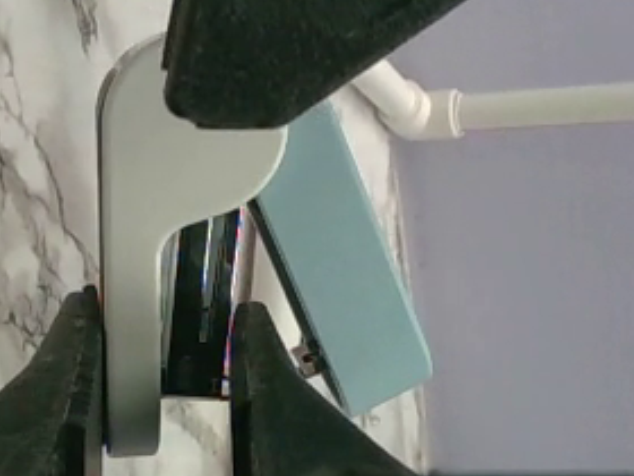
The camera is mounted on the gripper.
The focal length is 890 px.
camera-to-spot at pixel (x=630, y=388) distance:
650 mm.
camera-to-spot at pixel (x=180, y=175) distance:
121 mm.
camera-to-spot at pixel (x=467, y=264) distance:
672 mm.
